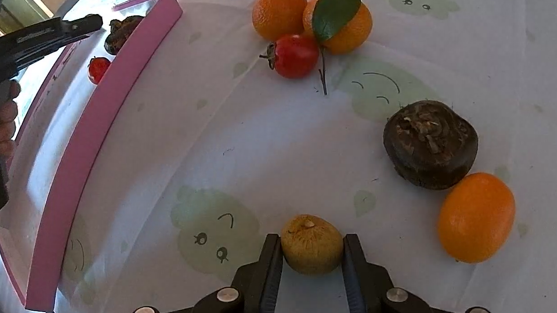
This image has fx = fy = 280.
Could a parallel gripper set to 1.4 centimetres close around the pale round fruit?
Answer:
no
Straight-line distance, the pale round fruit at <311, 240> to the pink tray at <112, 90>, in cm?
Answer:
19 centimetres
